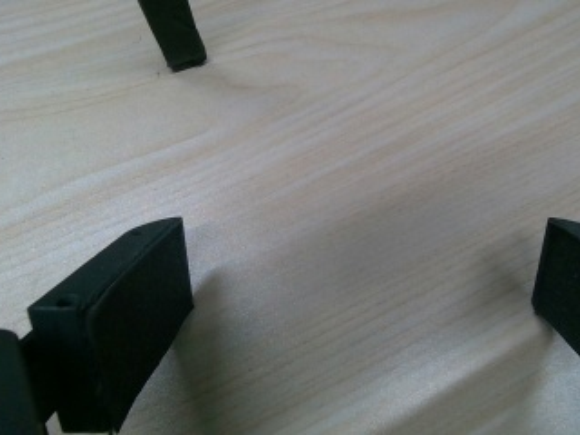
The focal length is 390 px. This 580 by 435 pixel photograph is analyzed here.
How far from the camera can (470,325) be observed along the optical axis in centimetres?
9.8

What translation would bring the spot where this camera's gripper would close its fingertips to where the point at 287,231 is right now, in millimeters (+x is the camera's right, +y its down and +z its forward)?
(-21, -4, 3)

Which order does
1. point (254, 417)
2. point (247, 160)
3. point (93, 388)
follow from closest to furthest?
point (93, 388) → point (254, 417) → point (247, 160)

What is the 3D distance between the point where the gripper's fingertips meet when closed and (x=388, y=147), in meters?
0.035

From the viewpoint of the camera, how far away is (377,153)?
0.411 feet

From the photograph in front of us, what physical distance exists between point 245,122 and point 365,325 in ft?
0.253

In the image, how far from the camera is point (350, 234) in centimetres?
11.2

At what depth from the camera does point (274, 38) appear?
153 millimetres

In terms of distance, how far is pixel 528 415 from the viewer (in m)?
0.085

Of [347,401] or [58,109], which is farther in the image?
[58,109]

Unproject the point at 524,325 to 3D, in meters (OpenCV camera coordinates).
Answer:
(0.059, 0.027, 0.093)

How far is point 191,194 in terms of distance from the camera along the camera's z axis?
0.122 meters

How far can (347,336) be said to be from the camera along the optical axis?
0.099 m

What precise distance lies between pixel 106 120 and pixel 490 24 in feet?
0.491

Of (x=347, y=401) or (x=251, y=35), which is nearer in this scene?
(x=347, y=401)

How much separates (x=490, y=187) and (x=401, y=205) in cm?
2.9

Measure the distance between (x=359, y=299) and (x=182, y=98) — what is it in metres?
0.092

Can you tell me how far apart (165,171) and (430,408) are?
10.0 cm

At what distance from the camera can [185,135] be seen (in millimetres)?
133

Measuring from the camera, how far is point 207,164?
0.417ft

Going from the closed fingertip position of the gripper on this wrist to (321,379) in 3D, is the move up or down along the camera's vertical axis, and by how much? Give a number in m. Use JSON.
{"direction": "down", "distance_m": 0.032}

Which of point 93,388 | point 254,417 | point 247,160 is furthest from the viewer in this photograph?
point 247,160

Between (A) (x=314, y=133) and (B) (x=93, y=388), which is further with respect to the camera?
(A) (x=314, y=133)

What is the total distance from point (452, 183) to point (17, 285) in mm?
126

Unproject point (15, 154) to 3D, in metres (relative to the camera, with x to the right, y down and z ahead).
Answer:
(-0.086, -0.020, 0.132)

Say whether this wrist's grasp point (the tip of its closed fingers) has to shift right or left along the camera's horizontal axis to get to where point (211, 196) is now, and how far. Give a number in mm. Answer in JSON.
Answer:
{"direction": "left", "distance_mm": 44}

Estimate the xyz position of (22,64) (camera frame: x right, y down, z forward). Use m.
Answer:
(-0.097, -0.056, 0.153)
